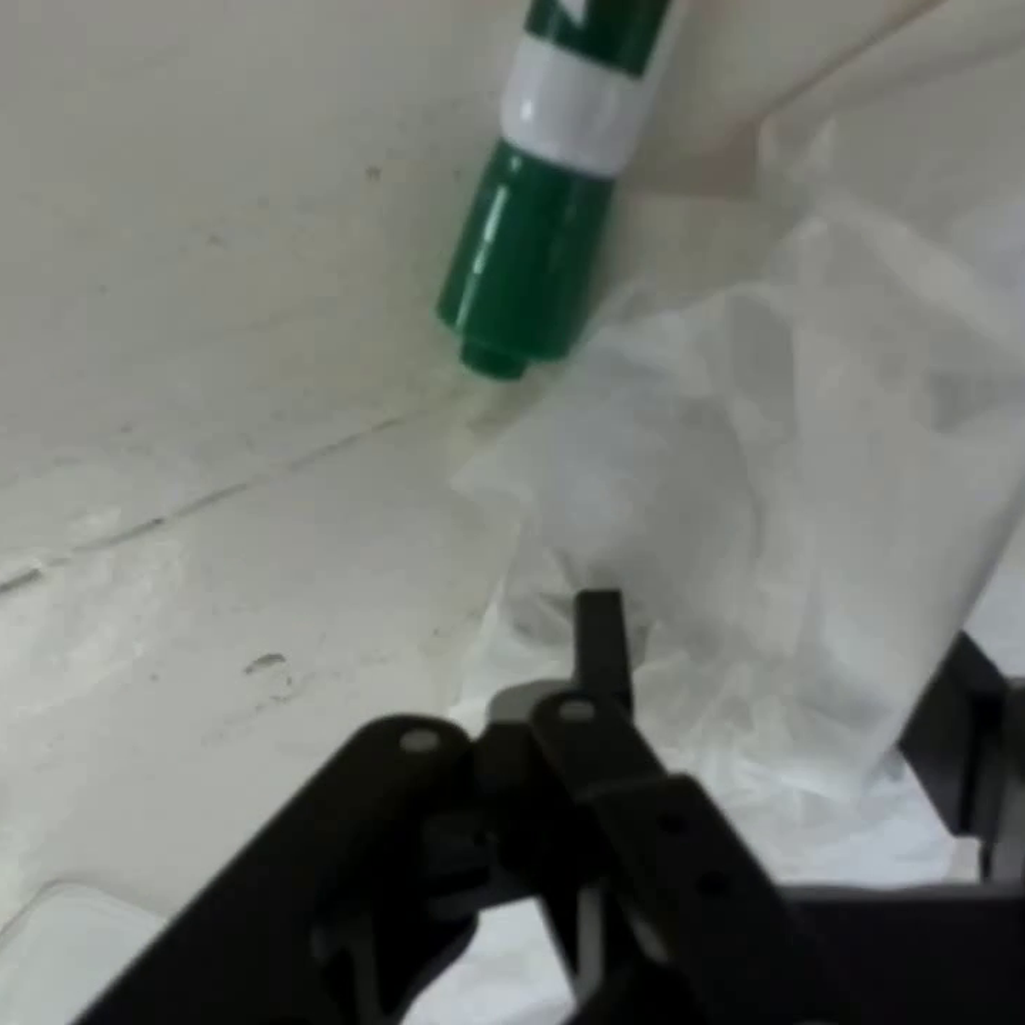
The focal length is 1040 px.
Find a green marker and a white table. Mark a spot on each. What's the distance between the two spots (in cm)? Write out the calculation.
Green marker: pixel (537, 242), depth ≈ 12.5 cm
White table: pixel (10, 356), depth ≈ 13.6 cm
Difference in the image plane ≈ 7.0 cm
Depth difference = 13.6 - 12.5 = 1.1 cm
Straight-line distance = √(difference in the image plane² + depth difference²) = √(7.0² + 1.1²) = 7.1 cm
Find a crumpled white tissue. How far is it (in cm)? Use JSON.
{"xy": [795, 470], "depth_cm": 15.7}
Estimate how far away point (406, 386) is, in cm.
14.8
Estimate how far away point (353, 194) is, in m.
0.133
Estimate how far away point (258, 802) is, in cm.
18.2
